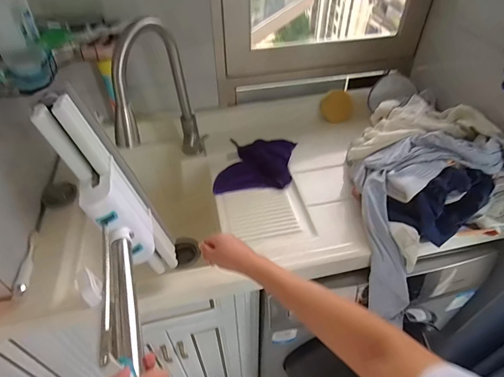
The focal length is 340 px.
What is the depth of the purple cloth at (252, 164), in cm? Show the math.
Endpoints: (215, 178), (292, 178)
Actual size ≈ 22.7 cm
Apparent size = 292 - 215 = 77 px
Distance = focal length * actual size / apparent size = 340 * 22.7 / 77 = 100.2 cm
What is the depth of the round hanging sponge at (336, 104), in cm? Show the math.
Endpoints: (319, 106), (353, 106)
Actual size ≈ 11.7 cm
Apparent size = 353 - 319 = 34 px
Distance = focal length * actual size / apparent size = 340 * 11.7 / 34 = 117.0 cm
